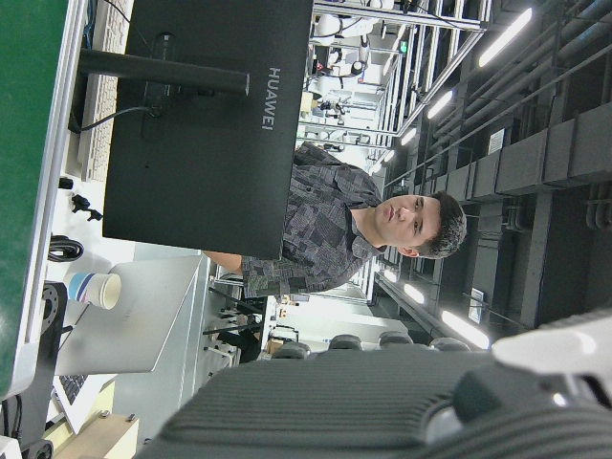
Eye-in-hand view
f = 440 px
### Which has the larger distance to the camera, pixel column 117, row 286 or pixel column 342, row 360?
pixel column 117, row 286

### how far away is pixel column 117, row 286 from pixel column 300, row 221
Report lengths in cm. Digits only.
45.5

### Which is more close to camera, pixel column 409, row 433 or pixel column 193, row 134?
pixel column 409, row 433

